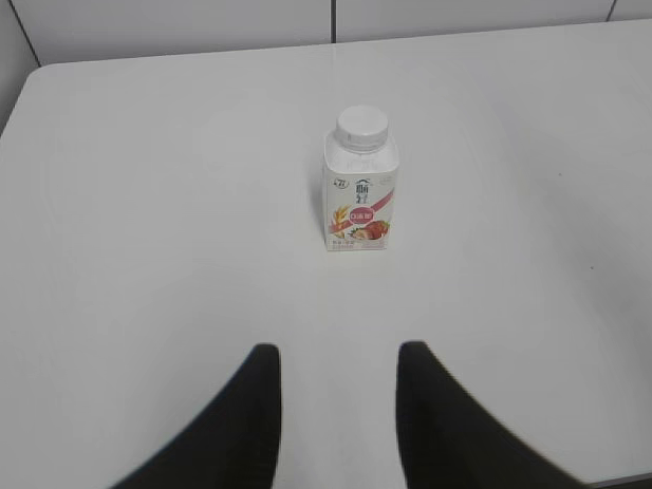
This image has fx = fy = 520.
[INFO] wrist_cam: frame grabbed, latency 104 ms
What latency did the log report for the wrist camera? The log reported a latency of 104 ms.
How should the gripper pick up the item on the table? Grip it gently around the sides so it isn't squashed.
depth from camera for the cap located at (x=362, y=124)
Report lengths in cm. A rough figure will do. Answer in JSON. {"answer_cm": 36}
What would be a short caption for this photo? Small drink bottle on a white table
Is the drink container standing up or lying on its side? Standing upright
